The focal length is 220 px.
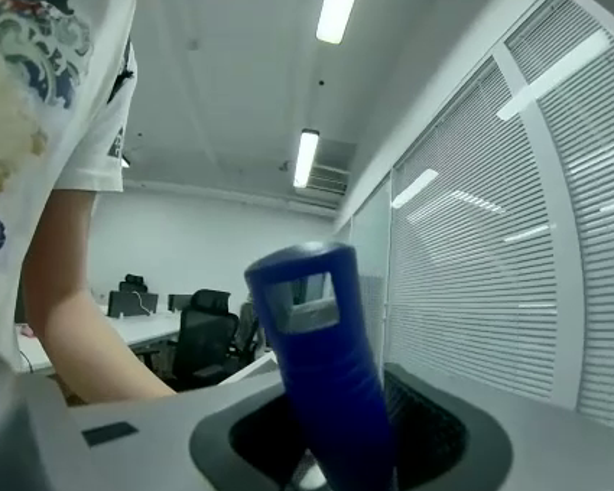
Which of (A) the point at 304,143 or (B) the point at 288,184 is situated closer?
(A) the point at 304,143

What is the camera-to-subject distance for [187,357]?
62.09 inches

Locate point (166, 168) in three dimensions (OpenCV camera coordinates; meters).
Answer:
(-2.939, -1.595, 4.192)

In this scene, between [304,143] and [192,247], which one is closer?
[304,143]

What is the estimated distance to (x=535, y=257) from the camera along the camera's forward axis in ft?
1.585

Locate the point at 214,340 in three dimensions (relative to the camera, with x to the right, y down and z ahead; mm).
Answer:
(-767, 746, 1653)

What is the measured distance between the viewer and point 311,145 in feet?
9.032

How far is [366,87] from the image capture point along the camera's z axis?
2.495 m

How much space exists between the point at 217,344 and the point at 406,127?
2519 millimetres

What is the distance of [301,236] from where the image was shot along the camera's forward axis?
441.0 cm

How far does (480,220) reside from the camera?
78.9 centimetres

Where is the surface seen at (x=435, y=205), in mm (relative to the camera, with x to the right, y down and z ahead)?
(786, -259, 1187)

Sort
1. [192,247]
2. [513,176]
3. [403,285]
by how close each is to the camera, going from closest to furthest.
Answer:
[513,176] < [403,285] < [192,247]

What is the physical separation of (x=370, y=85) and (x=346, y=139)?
1124mm

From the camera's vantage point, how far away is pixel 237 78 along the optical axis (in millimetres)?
2603

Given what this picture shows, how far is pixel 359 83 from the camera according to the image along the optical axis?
2.461 m

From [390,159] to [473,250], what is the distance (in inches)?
61.08

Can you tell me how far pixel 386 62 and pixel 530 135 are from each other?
7.748 ft

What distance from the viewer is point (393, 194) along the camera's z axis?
1886 millimetres

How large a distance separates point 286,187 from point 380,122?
238.2 cm

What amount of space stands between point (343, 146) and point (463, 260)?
3337mm

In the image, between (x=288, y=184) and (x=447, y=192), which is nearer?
(x=447, y=192)

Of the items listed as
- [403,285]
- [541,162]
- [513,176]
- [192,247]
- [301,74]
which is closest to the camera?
[541,162]
